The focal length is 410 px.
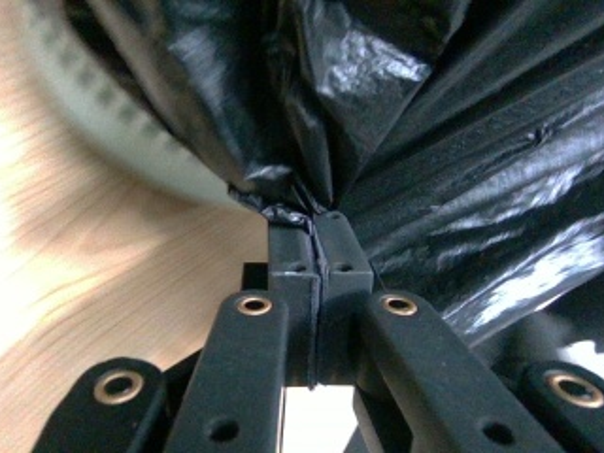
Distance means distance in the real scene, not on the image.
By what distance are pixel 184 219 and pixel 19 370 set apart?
82 millimetres

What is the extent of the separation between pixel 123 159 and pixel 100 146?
1.1cm

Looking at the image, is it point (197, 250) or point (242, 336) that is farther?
point (197, 250)

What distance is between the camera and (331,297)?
0.081 m

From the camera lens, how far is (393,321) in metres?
0.071

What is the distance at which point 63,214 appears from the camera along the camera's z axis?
14.4cm

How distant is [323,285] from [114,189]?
0.381ft

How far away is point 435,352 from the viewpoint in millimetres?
64

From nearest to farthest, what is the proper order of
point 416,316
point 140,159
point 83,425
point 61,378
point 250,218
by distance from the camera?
1. point 83,425
2. point 416,316
3. point 61,378
4. point 140,159
5. point 250,218

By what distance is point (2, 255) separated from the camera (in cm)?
12.6

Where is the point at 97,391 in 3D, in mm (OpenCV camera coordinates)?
(-28, 23, 54)

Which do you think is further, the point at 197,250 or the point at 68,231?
the point at 197,250

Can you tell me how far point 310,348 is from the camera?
0.279ft

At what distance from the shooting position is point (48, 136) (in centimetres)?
15.4

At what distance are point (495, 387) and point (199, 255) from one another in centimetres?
13.2

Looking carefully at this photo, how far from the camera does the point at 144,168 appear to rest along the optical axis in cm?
16.5

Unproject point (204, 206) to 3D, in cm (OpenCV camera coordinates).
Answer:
(-4.4, -0.9, 18.2)
